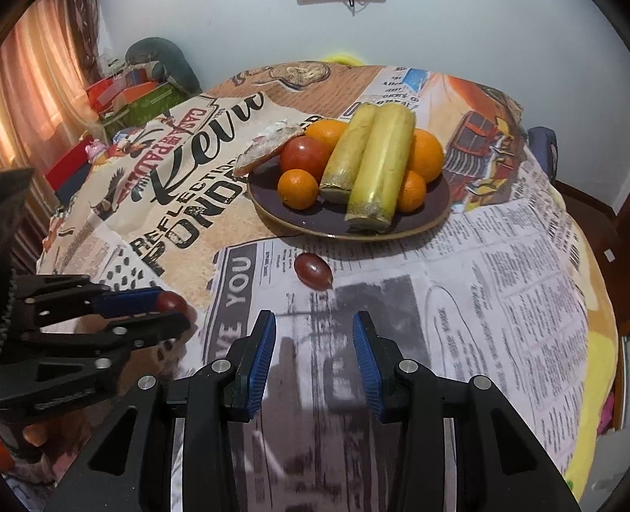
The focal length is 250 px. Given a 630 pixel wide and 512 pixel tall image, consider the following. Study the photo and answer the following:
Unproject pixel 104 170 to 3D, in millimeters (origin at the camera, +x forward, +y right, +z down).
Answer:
(283, -340, -140)

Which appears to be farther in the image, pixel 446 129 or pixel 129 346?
pixel 446 129

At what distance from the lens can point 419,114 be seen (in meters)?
0.316

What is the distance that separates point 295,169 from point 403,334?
14.7cm

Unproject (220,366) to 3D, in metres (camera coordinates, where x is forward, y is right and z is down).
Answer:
(0.075, -0.032, 0.037)

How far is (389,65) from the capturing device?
0.914 m

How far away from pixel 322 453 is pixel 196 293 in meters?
0.139

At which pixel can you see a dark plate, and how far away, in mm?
(425, 220), 179 mm

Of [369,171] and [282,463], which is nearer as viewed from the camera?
[282,463]

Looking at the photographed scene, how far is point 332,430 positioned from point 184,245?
0.622ft

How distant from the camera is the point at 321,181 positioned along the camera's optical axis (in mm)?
195

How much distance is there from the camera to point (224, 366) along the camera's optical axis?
75 mm

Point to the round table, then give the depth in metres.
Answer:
(523, 293), 0.144 metres

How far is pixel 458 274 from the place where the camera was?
16.3cm

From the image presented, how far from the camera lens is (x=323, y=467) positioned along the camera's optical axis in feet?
0.327

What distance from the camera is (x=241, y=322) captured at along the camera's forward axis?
157mm

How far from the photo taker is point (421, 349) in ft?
0.452

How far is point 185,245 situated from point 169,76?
1.536m

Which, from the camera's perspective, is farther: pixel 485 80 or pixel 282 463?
pixel 485 80
